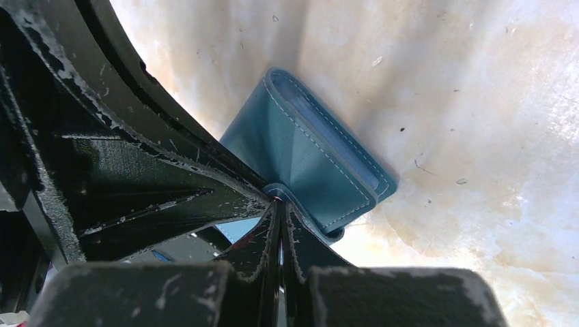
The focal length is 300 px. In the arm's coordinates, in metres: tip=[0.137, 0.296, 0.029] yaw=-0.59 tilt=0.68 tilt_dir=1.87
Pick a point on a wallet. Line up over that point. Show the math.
Wallet: pixel (286, 136)
Where the gripper would land: (300, 189)
Error right in the picture ≈ 0.002 m
Error up in the picture ≈ 0.038 m
Picture right, in the arm's axes = (cos(yaw), sin(yaw)) = (cos(-0.59), sin(-0.59)) = (0.831, -0.556)
Picture up, in the arm's axes = (-sin(yaw), cos(yaw)) = (0.556, 0.831)
Move = error right * picture right + error up * picture up = 0.002 * (0.831, -0.556) + 0.038 * (0.556, 0.831) = (0.023, 0.030) m
Target = tip + move = (0.137, 0.296) + (0.023, 0.030) = (0.160, 0.326) m
Length of the move = sqrt(0.023^2 + 0.030^2) = 0.038 m
Lined up already (within 0.02 m)? 0.038 >= 0.02, so no
